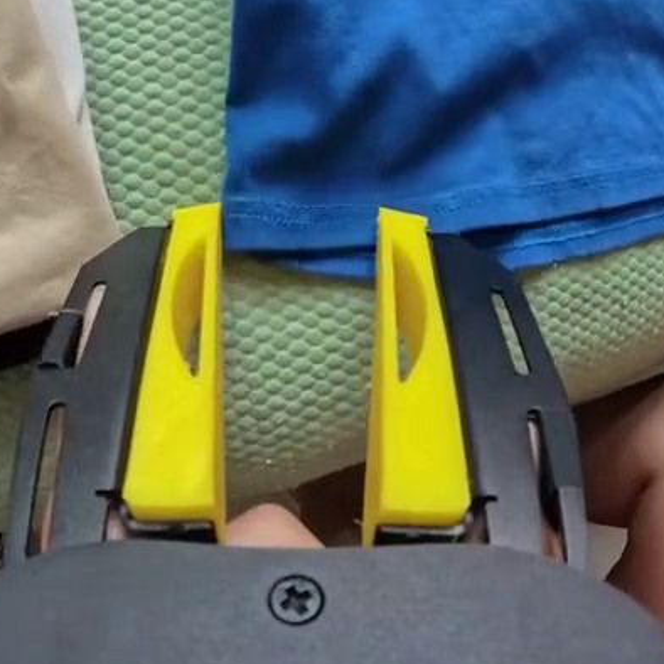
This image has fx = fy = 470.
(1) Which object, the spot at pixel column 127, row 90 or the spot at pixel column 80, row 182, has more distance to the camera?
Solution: The spot at pixel column 127, row 90 is the farther one.
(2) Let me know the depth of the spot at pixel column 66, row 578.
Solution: I'd say 51mm.
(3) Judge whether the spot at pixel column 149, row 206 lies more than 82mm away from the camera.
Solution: Yes.
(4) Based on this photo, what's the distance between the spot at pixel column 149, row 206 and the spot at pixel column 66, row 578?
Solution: I'd say 173mm.
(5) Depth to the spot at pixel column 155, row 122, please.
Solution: Around 188mm.
